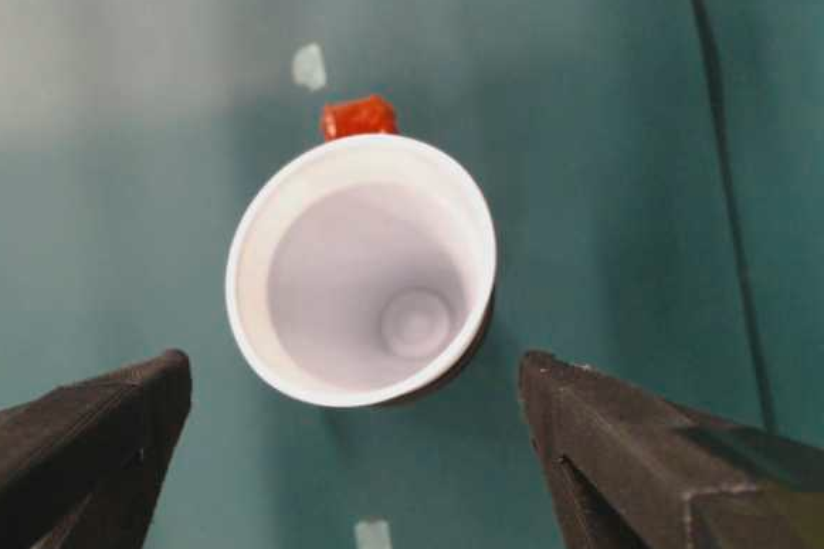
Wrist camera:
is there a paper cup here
Yes

